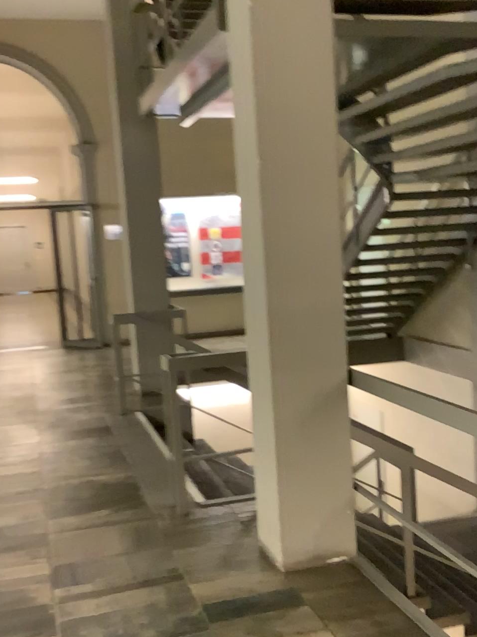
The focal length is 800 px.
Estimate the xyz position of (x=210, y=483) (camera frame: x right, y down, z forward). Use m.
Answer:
(-0.16, 0.97, 4.70)

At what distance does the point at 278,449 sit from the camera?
3.63 meters

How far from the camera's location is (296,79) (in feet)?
11.4

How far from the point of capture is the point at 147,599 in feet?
11.3

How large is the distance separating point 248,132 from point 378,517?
1816 mm

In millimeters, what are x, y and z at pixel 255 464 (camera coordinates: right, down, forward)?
(79, 684, 3726)

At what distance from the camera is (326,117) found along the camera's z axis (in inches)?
138

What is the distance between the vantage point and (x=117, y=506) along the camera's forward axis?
467 cm

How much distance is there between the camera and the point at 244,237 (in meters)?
3.50

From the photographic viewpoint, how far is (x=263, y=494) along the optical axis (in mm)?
3695

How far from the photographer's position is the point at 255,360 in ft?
11.9

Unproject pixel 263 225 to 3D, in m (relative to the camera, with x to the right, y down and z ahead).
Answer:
(0.11, -0.42, 3.58)

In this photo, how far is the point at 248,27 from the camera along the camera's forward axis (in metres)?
3.40
